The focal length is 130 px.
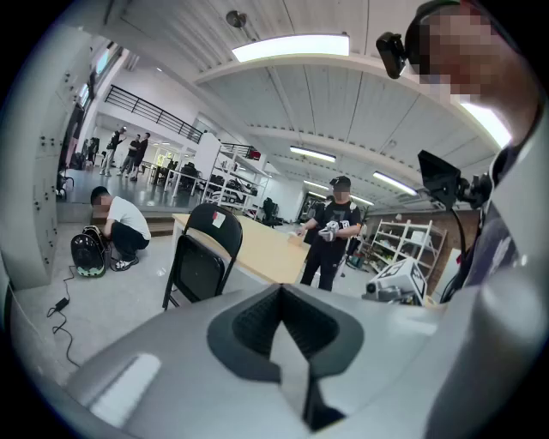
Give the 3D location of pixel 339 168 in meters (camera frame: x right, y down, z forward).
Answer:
(1.974, -1.622, 3.782)

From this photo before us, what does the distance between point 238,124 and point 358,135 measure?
2.890 m

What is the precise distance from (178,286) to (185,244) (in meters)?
0.347

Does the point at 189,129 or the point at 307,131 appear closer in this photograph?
the point at 307,131

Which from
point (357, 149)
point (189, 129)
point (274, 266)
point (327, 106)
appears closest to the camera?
point (274, 266)

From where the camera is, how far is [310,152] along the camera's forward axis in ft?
9.356

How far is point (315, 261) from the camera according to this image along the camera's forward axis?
1281mm

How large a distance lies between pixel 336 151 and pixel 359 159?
0.571 meters

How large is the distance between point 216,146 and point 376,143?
730.7 centimetres

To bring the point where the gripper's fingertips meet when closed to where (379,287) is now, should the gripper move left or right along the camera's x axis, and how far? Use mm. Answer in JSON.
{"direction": "right", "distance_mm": 175}

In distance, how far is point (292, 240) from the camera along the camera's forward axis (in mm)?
1304

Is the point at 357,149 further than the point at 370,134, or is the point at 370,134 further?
the point at 357,149

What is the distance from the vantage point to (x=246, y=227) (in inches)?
53.26

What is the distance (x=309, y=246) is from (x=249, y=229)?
2.177 ft

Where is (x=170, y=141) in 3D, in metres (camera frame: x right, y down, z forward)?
(-5.842, -4.216, 5.264)

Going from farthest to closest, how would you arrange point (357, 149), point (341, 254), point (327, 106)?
1. point (357, 149)
2. point (327, 106)
3. point (341, 254)

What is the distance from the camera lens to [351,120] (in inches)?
68.03

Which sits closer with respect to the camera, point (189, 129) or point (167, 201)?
point (167, 201)

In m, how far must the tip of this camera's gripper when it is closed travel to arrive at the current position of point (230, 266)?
0.596

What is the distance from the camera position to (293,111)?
2.072 meters

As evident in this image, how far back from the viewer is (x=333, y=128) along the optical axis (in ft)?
7.051

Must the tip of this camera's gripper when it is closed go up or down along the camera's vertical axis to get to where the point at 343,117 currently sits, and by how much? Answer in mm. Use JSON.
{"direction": "up", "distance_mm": 1786}

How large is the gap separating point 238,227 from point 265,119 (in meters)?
3.104

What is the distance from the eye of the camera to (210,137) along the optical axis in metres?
6.379

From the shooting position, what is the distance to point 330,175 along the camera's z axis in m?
4.271

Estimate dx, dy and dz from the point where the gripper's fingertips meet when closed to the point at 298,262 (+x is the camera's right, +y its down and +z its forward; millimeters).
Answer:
(133, 248, 752)

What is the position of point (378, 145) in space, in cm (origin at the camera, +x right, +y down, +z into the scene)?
(200.7, -146.7, 198.7)
